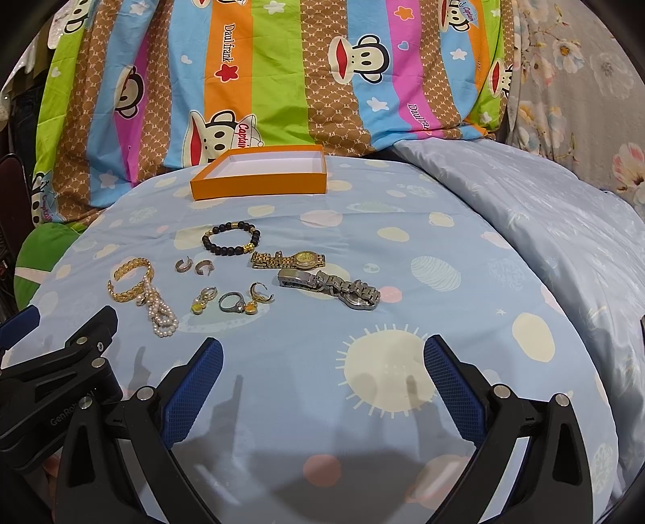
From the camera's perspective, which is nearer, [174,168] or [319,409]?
[319,409]

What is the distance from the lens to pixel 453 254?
0.781 ft

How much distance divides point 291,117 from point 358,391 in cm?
64.5

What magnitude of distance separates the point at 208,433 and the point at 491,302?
0.777 feet

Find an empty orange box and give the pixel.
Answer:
[260,173]

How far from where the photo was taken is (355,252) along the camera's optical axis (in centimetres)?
23.8

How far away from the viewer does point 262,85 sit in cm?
52.5

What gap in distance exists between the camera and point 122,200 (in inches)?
14.86

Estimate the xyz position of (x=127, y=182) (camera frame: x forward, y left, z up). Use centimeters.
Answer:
(53.4, 58.3, 26.4)

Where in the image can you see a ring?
(231, 302)

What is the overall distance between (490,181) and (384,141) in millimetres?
293

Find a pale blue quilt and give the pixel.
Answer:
[544,209]

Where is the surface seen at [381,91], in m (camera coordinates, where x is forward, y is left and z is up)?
(0.592, -0.173, 0.538)

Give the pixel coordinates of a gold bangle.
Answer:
(130,281)

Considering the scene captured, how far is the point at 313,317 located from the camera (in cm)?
17.7

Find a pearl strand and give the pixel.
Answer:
[159,308]

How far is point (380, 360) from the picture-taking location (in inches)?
5.90

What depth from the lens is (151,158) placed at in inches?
20.11

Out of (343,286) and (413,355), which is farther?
(343,286)

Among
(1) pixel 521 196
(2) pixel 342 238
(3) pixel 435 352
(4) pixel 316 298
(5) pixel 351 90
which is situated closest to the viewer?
(3) pixel 435 352

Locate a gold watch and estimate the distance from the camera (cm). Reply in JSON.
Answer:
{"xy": [288, 259], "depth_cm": 22.4}

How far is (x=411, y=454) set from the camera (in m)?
0.103

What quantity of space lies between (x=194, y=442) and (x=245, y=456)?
32mm
